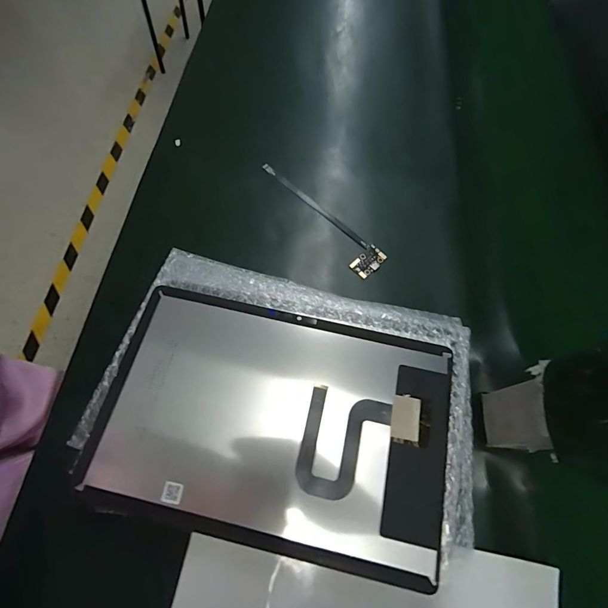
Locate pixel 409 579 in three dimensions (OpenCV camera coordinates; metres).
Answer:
(0.067, 0.174, 0.223)

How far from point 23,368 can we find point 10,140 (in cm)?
167.5

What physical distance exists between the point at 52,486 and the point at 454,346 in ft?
1.129

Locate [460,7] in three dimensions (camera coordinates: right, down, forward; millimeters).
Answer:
(232, -439, 523)

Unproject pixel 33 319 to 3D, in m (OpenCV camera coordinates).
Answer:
(-0.829, 0.047, 1.079)

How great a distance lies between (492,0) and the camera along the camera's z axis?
495 millimetres

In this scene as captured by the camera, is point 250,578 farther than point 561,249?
No

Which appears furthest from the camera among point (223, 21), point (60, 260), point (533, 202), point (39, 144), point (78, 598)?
point (39, 144)

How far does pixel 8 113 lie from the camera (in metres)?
1.626

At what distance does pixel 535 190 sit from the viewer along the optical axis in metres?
0.450

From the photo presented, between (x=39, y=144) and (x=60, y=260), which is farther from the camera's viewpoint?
(x=39, y=144)

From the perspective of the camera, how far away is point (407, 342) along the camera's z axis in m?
0.286

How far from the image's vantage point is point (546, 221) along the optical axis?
457 mm

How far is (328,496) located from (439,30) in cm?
62.9

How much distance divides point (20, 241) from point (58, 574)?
51.95 inches

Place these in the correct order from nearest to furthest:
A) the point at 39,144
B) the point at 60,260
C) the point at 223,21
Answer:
the point at 223,21 < the point at 60,260 < the point at 39,144

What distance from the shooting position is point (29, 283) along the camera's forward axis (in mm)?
1115

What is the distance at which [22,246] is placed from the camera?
3.968ft

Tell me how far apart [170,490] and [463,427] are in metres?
0.216

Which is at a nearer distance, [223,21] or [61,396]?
[61,396]

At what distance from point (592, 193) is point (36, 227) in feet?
5.098

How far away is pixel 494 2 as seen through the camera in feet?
1.609

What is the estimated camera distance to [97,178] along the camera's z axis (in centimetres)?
133.3
